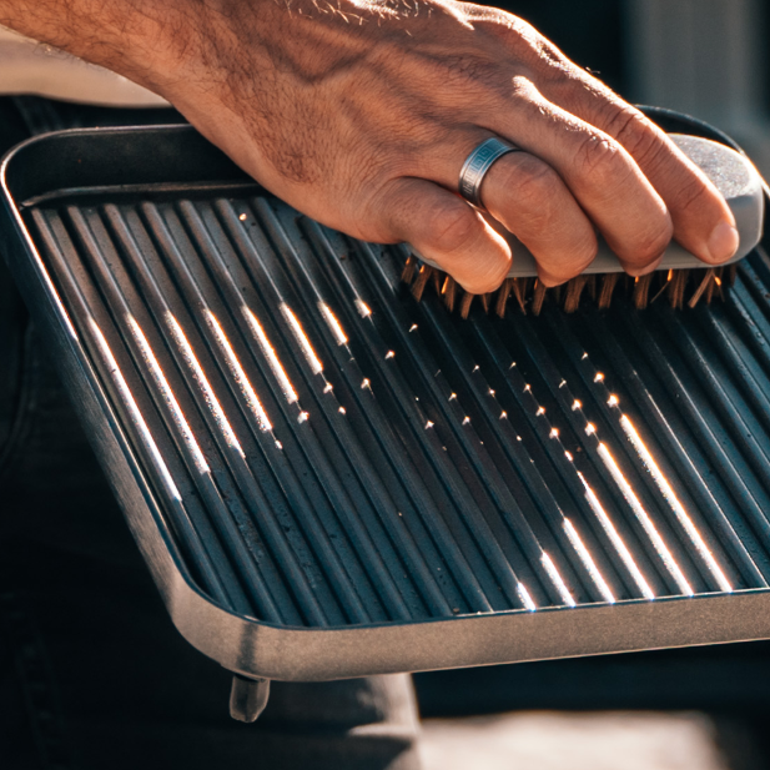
What's the distance to the grill tray from the camera position (centimetres)?
60.8 centimeters
Give the true size of the brush head along its longest axis. Use centimetres.
10.4 centimeters
Tell me the distance from the viewpoint to the brush head. Use centimetres.
63.1 centimeters
If I drew a straight line from the grill tray at (469, 438) to the brush head at (675, 257), how long would it be (centimetres)?
8.4 centimeters
